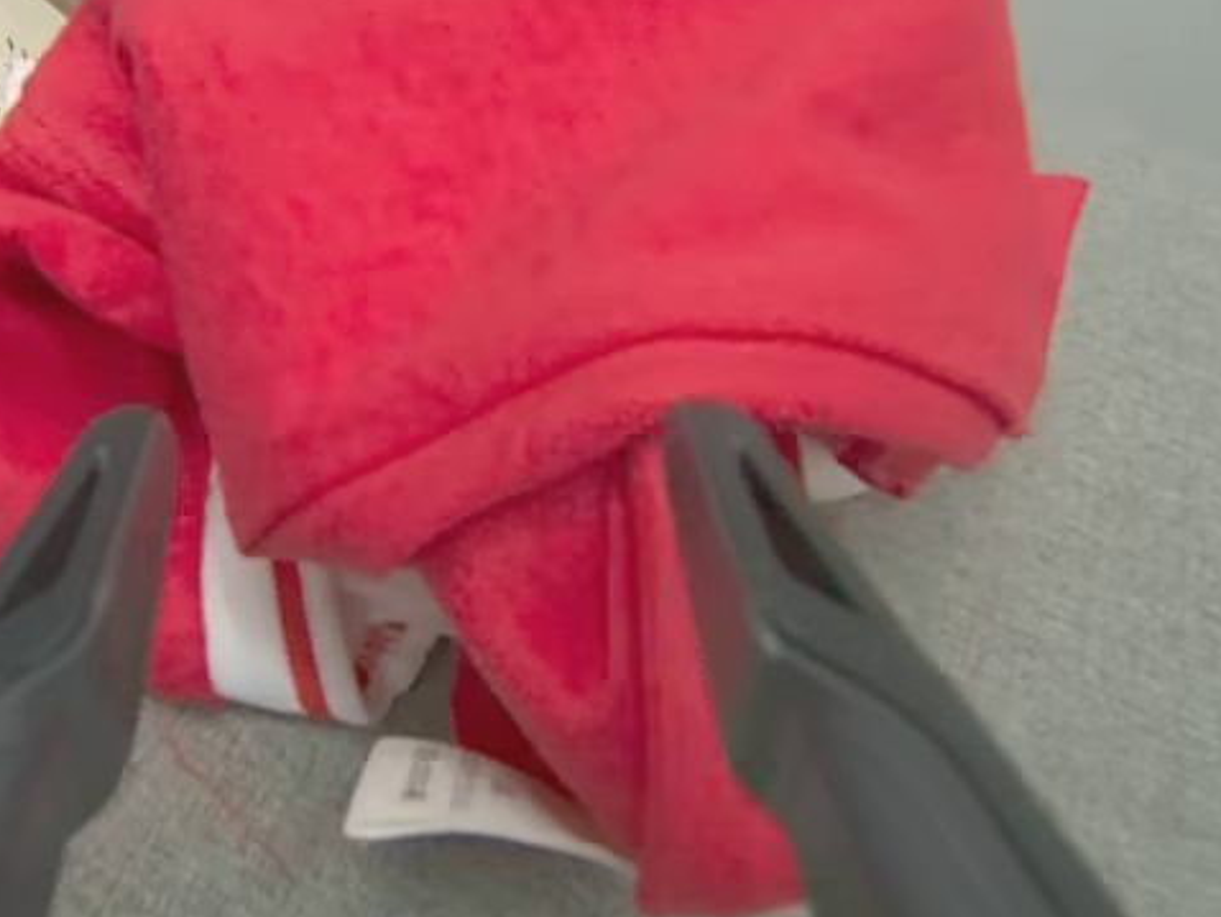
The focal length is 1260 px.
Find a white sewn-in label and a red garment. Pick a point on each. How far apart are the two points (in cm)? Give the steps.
White sewn-in label: at (432, 785), depth ~ 12.9 cm
Red garment: at (489, 159), depth ~ 13.8 cm
Difference in the image plane ~ 6.6 cm
Depth difference = 13.8 - 12.9 = 0.9 cm
Straight-line distance = sqrt(difference in the image plane**2 + depth difference**2) = sqrt(6.6**2 + 0.9**2) = 6.7 cm
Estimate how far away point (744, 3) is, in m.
0.149
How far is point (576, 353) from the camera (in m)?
0.118
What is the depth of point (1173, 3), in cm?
56.4
